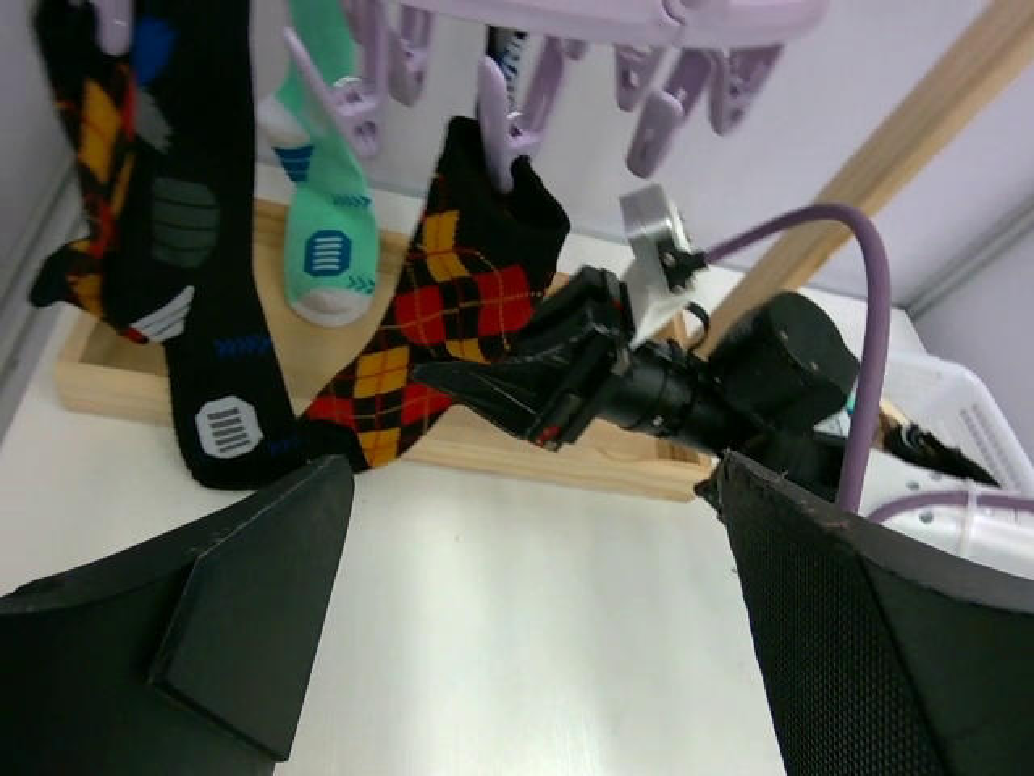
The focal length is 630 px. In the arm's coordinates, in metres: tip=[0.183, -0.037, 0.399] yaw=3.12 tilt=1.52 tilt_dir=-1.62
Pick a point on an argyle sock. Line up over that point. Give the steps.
Argyle sock: pixel (479, 267)
Where the gripper would land: (346, 725)
Offset right in the image: about 0.006 m
Offset up in the image: about 0.171 m
Image right, in the arm's axes = (cos(yaw), sin(yaw)) = (cos(3.12), sin(3.12)) = (-1.000, 0.022)
Image up, in the arm's axes = (-sin(yaw), cos(yaw)) = (-0.022, -1.000)
Move = offset right * image right + offset up * image up = 0.006 * (-1.000, 0.022) + 0.171 * (-0.022, -1.000) = (-0.010, -0.171) m
Goal = tip + move = (0.183, -0.037) + (-0.010, -0.171) = (0.173, -0.208) m
Distance to move = sqrt((-0.010)^2 + (-0.171)^2) = 0.171 m
Lined up before moving (within 0.02 m)? 0.171 >= 0.02, so no
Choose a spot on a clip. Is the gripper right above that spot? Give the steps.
Clip: pixel (666, 112)
Where the gripper would land: (346, 725)
Offset right in the image: about 0.052 m
Offset up in the image: about 0.164 m
Image right, in the arm's axes = (cos(yaw), sin(yaw)) = (cos(3.12), sin(3.12)) = (-1.000, 0.022)
Image up, in the arm's axes = (-sin(yaw), cos(yaw)) = (-0.022, -1.000)
Move = offset right * image right + offset up * image up = 0.052 * (-1.000, 0.022) + 0.164 * (-0.022, -1.000) = (-0.056, -0.163) m
Goal = tip + move = (0.183, -0.037) + (-0.056, -0.163) = (0.127, -0.200) m
Distance to move = sqrt((-0.056)^2 + (-0.163)^2) = 0.172 m
Lined up (within 0.02 m)? 0.172 >= 0.02, so no
